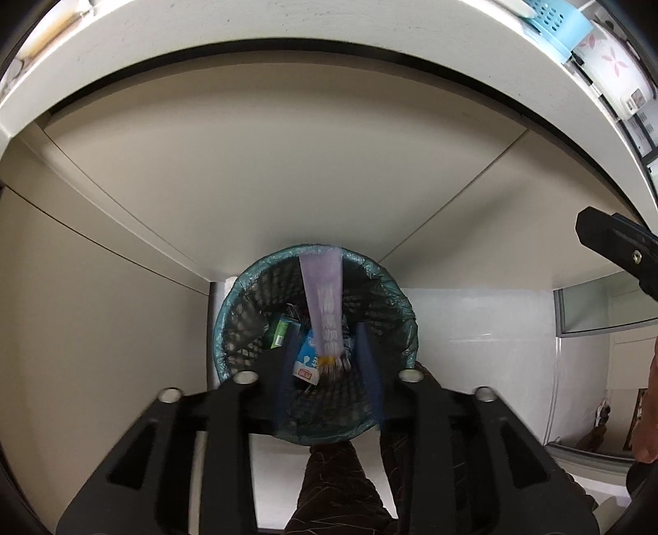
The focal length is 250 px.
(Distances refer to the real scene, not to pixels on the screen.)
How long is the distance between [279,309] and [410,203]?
34.9 centimetres

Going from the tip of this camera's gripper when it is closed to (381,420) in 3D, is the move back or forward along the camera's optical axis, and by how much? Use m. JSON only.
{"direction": "back", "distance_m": 0.065}

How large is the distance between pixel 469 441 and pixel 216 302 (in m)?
0.759

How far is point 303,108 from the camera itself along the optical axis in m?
0.134

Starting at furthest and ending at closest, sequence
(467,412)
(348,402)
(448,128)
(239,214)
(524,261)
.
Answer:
1. (524,261)
2. (348,402)
3. (239,214)
4. (448,128)
5. (467,412)

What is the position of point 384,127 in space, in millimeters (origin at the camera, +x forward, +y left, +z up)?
(149, -39, 96)

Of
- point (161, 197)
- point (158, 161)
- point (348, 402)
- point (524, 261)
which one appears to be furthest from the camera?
point (524, 261)

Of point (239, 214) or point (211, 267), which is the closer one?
point (239, 214)

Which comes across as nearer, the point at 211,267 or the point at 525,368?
the point at 211,267

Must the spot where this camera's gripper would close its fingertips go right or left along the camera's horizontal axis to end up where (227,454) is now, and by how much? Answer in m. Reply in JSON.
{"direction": "left", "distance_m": 0.023}

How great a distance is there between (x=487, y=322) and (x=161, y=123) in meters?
1.111

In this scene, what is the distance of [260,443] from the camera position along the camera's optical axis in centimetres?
71.1

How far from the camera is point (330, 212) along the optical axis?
280 mm

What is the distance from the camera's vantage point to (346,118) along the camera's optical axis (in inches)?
5.63

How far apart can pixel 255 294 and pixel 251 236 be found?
8.5cm

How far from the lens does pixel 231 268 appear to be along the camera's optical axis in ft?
1.765

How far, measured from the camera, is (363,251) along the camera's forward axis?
1.361 feet

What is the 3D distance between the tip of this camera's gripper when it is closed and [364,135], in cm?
13.5

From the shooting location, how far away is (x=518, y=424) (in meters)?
0.047

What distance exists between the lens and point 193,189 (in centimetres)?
21.9

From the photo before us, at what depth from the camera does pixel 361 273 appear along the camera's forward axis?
1.190 ft

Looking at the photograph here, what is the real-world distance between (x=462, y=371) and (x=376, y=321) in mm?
666

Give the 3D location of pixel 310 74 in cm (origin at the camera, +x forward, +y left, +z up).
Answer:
(10.8, 0.9, 10.7)

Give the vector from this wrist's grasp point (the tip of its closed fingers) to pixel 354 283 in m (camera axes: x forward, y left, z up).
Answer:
(0.273, -0.045, 0.014)

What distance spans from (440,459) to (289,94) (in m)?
0.175

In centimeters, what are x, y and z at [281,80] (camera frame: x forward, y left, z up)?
(11.1, 2.5, 10.6)

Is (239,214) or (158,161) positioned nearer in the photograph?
(158,161)
